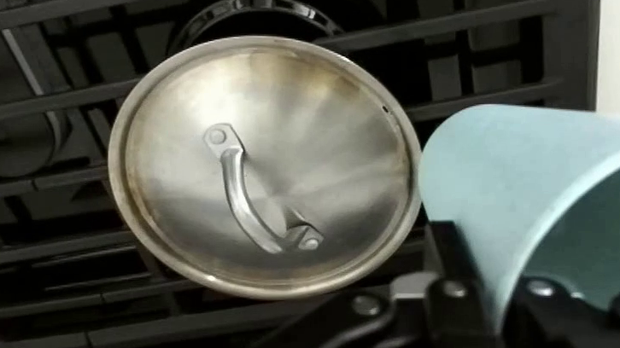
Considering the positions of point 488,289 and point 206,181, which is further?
point 206,181

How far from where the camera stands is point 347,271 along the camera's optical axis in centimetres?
41.4

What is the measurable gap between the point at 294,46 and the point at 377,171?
96 millimetres

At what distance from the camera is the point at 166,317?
48.5 cm

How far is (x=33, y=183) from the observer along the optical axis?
1.372 feet

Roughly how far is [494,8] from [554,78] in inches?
2.28

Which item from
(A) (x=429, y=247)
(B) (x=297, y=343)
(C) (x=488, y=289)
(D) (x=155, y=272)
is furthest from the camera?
(D) (x=155, y=272)

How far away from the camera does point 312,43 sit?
0.342 meters

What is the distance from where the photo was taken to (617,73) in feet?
1.330

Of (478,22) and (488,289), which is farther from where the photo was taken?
(478,22)

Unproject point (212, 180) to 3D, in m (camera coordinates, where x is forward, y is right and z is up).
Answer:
(0.399, -0.061, -0.004)

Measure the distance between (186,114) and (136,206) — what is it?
7.4 centimetres

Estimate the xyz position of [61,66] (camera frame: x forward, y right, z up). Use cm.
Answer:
(38.8, -14.8, 6.4)

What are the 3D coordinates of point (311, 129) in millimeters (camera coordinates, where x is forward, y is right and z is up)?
(376, 1, 27)

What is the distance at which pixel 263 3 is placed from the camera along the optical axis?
1.224ft

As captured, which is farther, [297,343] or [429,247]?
[429,247]

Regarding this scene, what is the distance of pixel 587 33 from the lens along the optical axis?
34.5 centimetres

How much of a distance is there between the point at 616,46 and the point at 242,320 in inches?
12.86

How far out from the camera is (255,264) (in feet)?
1.384

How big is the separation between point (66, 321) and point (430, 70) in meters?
0.337

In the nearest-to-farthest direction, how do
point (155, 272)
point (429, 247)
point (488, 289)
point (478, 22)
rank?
1. point (488, 289)
2. point (429, 247)
3. point (478, 22)
4. point (155, 272)

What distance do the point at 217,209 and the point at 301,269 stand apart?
0.068 metres

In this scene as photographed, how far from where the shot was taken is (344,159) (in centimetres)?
38.6
